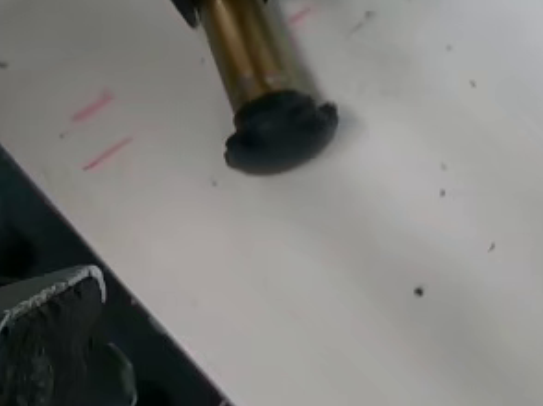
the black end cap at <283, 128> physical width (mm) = 37
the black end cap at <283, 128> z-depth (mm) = 260
